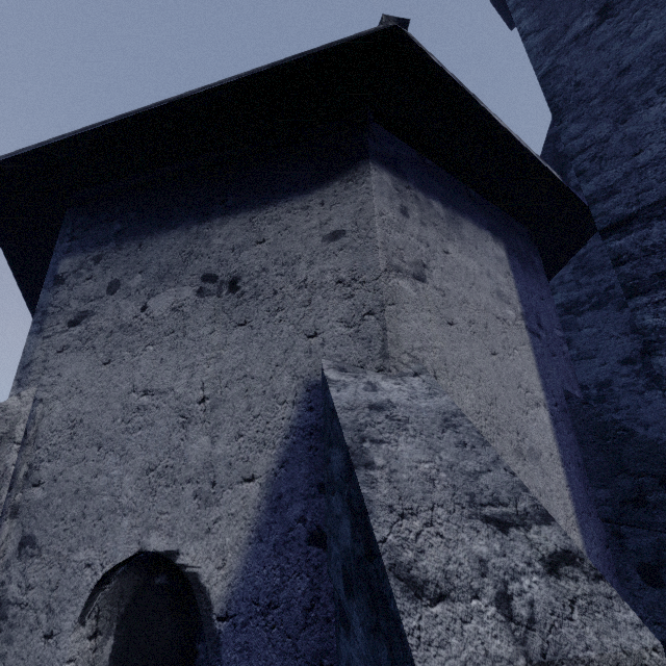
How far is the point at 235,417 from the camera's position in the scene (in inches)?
89.2

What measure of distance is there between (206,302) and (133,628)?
7.23 feet

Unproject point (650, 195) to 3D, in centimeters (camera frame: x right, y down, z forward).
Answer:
(283, -123, 296)

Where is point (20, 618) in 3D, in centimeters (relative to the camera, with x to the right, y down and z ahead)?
(-207, 189, 220)

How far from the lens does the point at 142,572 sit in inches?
87.4

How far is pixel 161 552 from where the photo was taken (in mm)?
2094

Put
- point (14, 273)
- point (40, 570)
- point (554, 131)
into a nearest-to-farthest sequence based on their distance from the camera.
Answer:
point (40, 570), point (14, 273), point (554, 131)

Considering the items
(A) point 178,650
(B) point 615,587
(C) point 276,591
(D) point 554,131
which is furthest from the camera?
(D) point 554,131

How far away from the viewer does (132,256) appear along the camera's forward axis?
3.10m

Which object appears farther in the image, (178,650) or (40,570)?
(40,570)

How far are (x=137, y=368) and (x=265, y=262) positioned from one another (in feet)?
4.32

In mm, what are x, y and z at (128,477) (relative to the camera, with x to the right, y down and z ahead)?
(-1434, 1011, 2336)

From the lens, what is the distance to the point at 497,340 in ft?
9.86

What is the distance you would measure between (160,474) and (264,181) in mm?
2475

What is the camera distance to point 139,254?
3082mm

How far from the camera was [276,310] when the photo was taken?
8.10ft

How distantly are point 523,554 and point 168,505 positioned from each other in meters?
2.07

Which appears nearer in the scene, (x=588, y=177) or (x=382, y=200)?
(x=382, y=200)

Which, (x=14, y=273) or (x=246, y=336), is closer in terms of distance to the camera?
(x=246, y=336)

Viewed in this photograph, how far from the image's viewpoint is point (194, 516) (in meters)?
2.11

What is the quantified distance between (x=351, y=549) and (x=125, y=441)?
6.29ft

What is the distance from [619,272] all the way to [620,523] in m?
2.27

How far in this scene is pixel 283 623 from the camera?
1.79 meters
